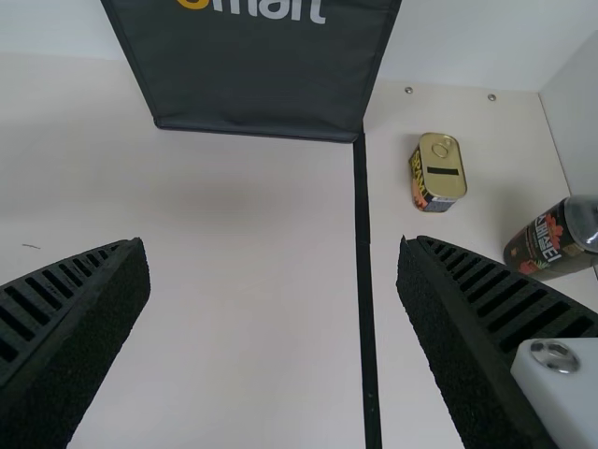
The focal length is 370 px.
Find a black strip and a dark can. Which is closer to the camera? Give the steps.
Black strip: pixel (363, 234), depth ≈ 48.0 cm
Dark can: pixel (550, 239), depth ≈ 39.5 cm
Compare the depths: 39.5 < 48.0
Answer: dark can
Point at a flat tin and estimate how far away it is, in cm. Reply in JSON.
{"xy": [440, 172], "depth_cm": 47.4}
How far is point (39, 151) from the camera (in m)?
0.500
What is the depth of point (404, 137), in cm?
55.3
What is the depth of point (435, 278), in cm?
9.0
